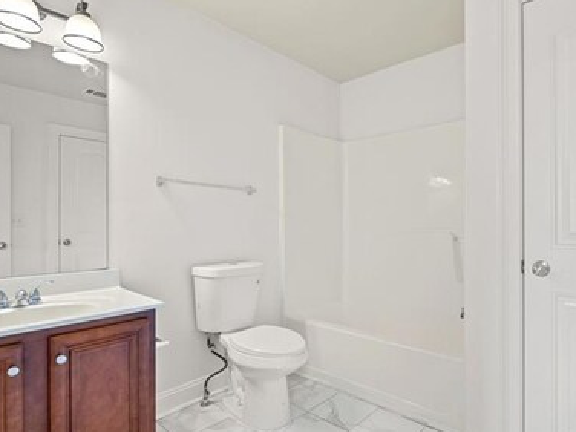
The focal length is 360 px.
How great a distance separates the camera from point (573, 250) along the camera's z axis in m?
1.19

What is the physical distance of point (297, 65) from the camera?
294cm

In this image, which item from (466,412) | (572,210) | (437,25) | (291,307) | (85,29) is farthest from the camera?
(291,307)

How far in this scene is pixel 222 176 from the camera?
96.8 inches

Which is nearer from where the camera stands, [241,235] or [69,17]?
[69,17]

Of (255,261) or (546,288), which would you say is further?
(255,261)

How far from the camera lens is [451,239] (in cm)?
248

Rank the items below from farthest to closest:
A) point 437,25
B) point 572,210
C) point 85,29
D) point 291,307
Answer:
point 291,307
point 437,25
point 85,29
point 572,210

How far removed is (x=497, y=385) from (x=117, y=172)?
2111 millimetres

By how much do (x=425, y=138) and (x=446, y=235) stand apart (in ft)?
2.50

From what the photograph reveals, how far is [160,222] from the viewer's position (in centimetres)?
218

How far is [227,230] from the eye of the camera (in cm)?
247

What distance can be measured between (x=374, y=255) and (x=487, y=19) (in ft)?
6.23

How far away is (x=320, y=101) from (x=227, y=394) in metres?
2.37

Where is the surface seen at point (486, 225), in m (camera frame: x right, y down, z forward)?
(0.88, 0.04, 1.43)

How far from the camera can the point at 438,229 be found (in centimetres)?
255

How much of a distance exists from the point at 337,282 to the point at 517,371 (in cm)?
188

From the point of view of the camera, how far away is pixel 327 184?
309cm

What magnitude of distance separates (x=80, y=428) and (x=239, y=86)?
2.07 metres

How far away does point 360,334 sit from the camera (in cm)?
218

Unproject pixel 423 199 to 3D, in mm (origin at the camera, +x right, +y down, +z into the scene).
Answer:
(1085, -121, 2647)

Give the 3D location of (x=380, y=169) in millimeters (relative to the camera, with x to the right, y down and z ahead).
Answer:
(815, -386, 2935)

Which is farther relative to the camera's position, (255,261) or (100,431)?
(255,261)
